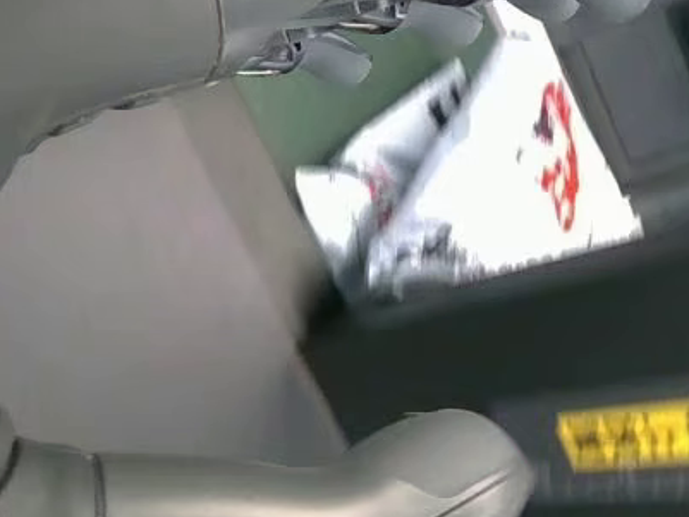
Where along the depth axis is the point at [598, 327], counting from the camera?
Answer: about 27.2 cm
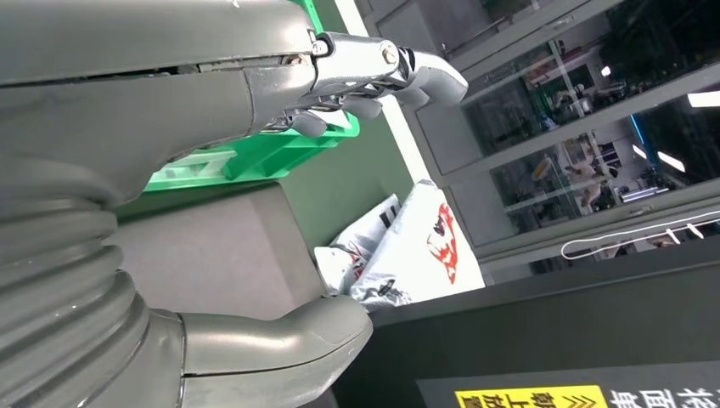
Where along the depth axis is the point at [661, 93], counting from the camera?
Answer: about 200.5 cm
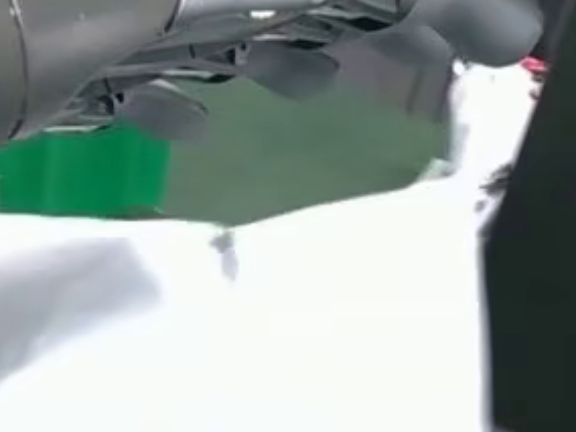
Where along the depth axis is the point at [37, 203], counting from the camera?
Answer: about 34.6 cm
